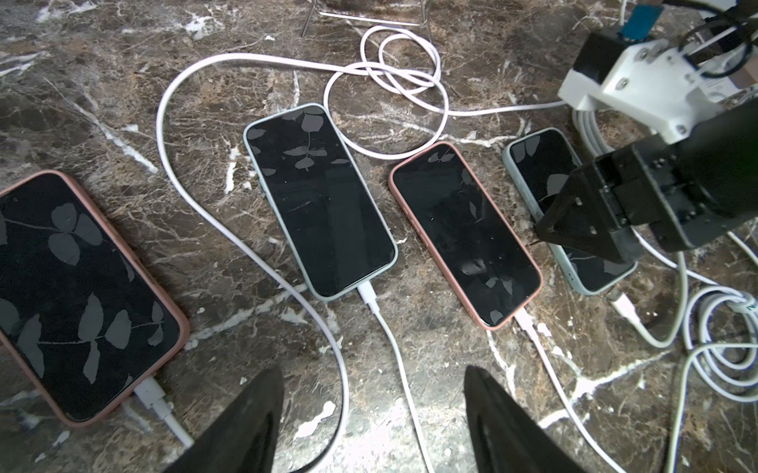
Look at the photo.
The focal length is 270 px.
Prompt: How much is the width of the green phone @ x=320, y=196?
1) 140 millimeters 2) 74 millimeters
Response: 2)

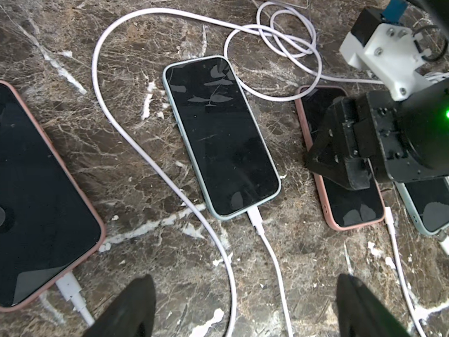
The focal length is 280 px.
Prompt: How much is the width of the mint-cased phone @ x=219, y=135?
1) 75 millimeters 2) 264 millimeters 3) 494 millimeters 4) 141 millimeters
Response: 1)

